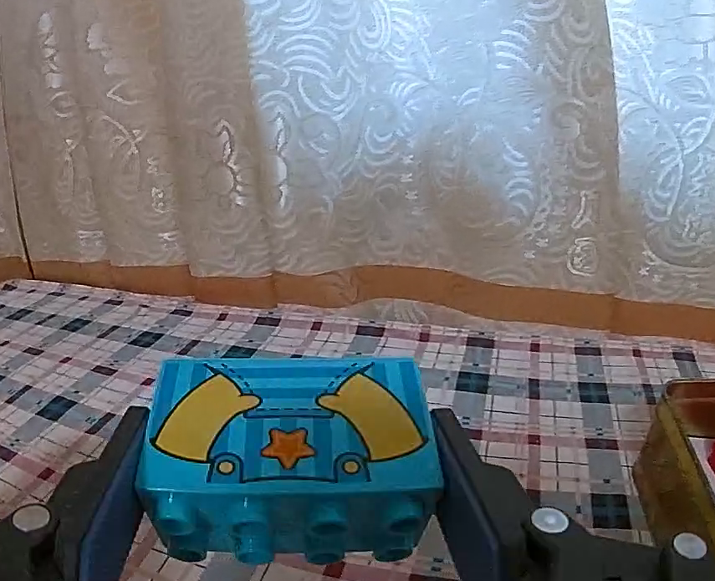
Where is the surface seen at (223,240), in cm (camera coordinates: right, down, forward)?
(-11.4, -4.3, 42.9)

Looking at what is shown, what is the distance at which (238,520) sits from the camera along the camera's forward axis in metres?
0.090

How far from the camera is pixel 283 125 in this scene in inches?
14.56

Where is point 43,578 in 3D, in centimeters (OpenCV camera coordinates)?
(-4.5, 4.3, 5.7)

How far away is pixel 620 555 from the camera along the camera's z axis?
0.230 feet

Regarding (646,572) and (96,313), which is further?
(96,313)

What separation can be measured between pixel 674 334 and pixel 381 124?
11.61 inches

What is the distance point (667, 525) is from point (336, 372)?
0.606 feet

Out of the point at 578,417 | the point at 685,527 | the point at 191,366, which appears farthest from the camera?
the point at 578,417

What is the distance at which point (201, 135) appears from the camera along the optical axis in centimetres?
38.8

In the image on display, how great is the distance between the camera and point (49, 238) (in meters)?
0.483

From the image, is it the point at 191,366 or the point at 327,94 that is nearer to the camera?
the point at 191,366

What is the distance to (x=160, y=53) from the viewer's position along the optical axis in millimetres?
369

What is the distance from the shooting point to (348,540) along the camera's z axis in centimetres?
9.8

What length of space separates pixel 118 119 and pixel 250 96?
145 millimetres

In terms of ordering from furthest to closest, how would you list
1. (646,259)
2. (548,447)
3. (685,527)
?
(646,259)
(548,447)
(685,527)

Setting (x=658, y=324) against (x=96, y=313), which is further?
(x=96, y=313)

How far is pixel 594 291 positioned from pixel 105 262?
45.6 centimetres

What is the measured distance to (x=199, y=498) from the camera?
0.090 m

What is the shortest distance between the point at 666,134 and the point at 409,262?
0.232 meters

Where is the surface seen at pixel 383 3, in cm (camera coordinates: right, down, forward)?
(2.6, -22.2, 35.6)

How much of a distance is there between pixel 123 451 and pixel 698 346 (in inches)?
16.65

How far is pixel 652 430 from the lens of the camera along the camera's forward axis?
8.93 inches
